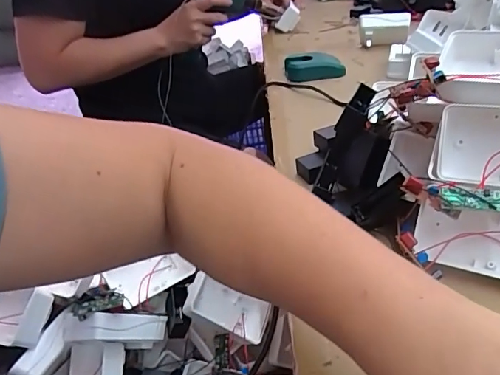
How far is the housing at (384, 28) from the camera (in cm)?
80.6
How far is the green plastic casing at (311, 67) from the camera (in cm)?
71.2
